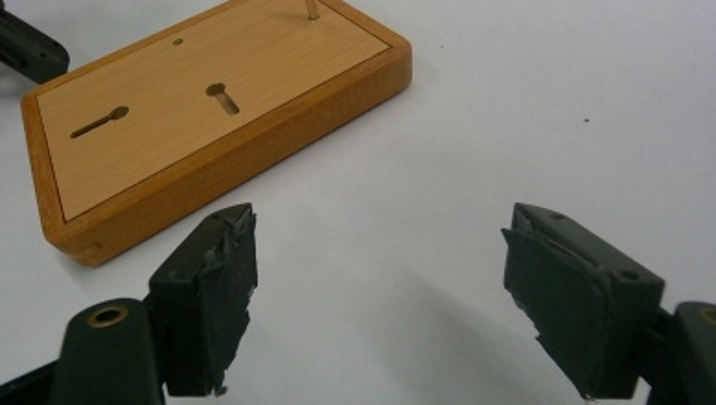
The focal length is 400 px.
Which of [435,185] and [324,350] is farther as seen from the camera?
[435,185]

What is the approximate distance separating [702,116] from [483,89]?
8.7cm

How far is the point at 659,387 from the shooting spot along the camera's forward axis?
2.53 inches

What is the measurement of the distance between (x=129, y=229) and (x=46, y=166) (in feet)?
0.167

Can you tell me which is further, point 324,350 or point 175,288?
point 324,350

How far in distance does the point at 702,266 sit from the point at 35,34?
34.1cm

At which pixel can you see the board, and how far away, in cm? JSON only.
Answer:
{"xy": [207, 107], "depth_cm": 17.7}

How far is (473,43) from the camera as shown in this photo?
0.217 metres

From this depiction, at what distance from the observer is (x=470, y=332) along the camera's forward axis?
0.127m

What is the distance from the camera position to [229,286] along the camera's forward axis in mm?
78

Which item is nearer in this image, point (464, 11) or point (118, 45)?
point (464, 11)

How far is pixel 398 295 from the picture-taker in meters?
0.138

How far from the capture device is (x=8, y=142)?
21.8 cm

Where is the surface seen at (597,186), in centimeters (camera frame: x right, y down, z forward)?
(9.0, -0.6, 15.3)

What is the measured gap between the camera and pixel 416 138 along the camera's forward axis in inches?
7.07

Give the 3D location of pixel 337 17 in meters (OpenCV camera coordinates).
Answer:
(-0.011, -0.096, 0.208)

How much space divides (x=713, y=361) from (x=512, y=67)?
0.569 ft

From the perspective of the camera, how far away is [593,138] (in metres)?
0.167
